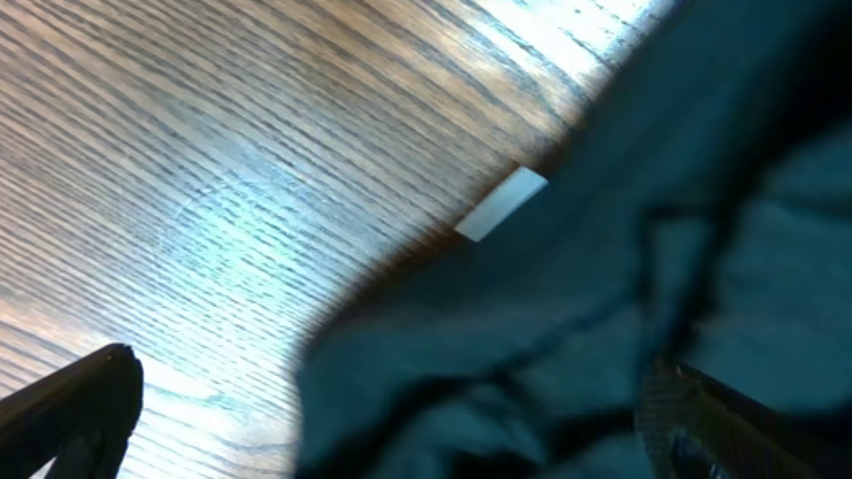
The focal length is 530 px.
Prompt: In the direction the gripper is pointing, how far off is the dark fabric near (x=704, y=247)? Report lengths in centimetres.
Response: 6.2

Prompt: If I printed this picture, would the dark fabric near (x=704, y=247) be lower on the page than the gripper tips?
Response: no

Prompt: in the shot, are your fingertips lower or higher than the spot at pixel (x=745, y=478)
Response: higher

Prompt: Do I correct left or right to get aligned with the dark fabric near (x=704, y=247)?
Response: right

